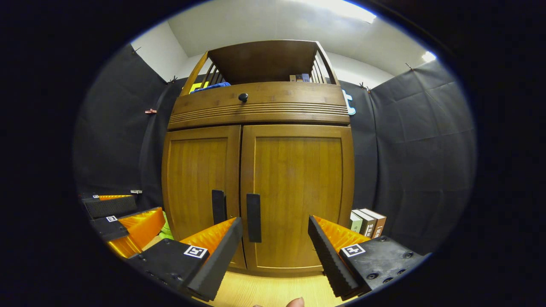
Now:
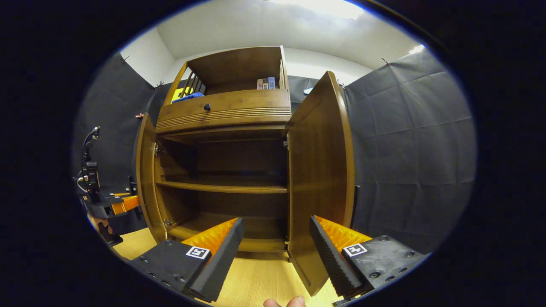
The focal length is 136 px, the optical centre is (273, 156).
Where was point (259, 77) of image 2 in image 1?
[291, 73]
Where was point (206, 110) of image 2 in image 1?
[241, 101]
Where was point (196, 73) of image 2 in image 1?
[217, 65]
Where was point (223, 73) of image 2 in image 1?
[248, 67]
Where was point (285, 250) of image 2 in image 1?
hidden
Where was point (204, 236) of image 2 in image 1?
on the gripper
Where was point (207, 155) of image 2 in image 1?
hidden
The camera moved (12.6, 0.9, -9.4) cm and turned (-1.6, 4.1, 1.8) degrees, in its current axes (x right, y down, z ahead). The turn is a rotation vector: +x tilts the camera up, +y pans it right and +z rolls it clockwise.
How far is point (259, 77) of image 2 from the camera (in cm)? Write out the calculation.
In image 1: (291, 73)
Lens distortion: too large to triangulate
Estimated depth ~ 80.7 cm
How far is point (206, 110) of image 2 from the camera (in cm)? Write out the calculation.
In image 1: (241, 101)
Lens distortion: too large to triangulate
Estimated depth ~ 43.8 cm
